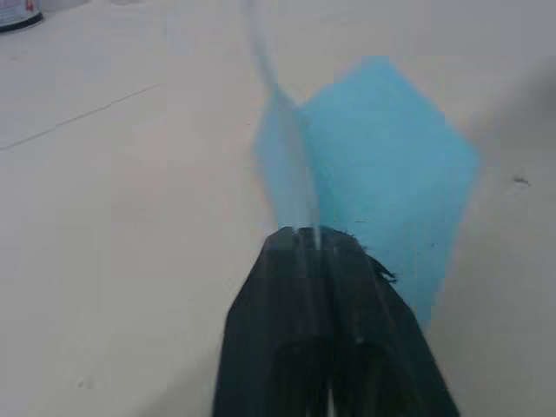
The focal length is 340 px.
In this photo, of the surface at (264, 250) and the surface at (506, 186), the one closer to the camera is the surface at (264, 250).
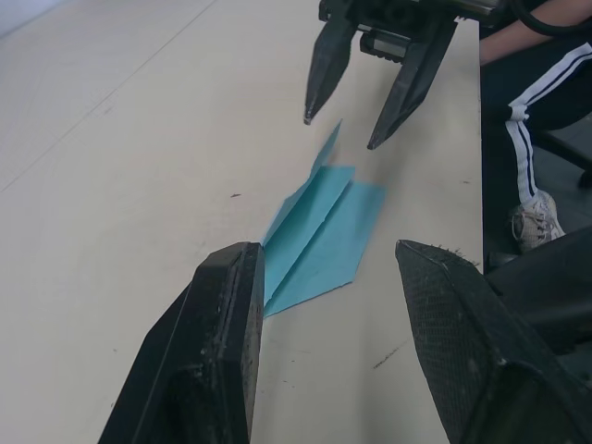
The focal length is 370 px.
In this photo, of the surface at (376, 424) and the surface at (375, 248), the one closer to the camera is the surface at (376, 424).
